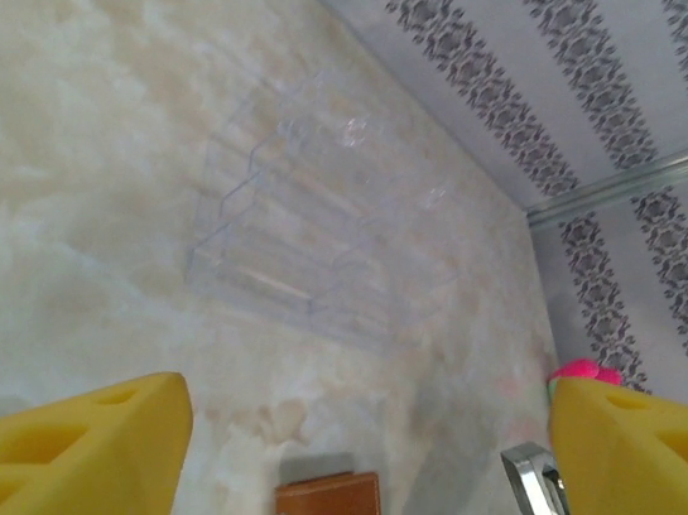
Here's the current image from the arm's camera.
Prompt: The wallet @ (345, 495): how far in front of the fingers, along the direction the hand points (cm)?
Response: 11.8 centimetres

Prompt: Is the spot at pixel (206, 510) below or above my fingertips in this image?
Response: below

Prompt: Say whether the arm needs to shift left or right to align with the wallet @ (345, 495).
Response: left

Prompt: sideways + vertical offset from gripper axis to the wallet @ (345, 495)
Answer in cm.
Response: 1.4 centimetres left / 19.9 centimetres down

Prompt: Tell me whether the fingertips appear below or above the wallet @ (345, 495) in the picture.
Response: above

